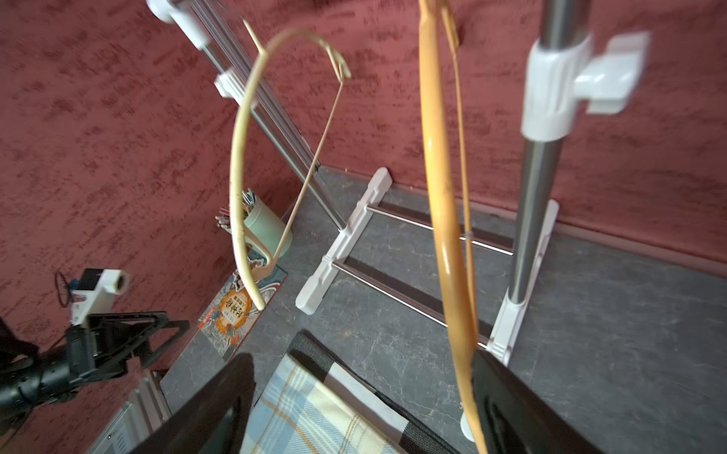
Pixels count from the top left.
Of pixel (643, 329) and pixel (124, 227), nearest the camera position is pixel (643, 329).
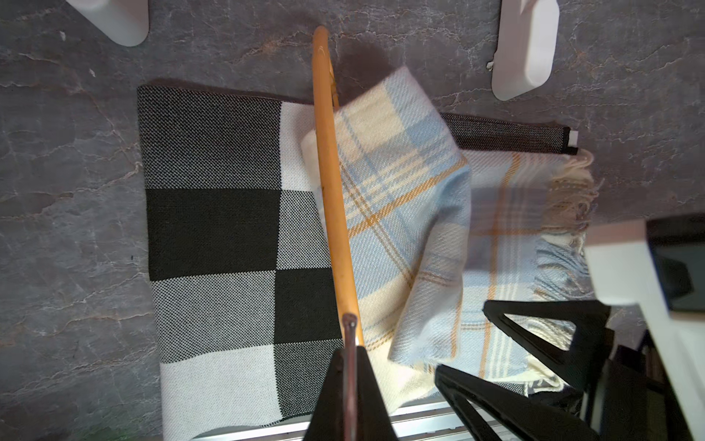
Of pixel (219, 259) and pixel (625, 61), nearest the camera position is pixel (219, 259).
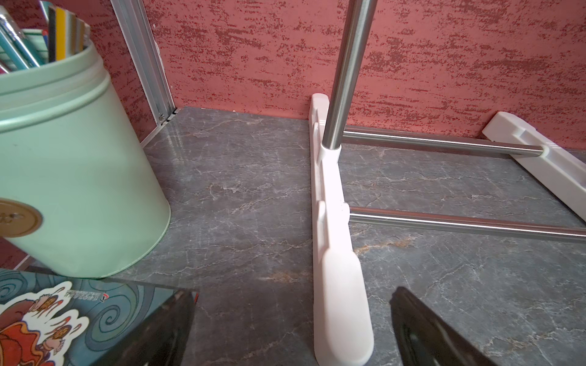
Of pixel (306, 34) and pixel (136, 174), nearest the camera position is pixel (136, 174).
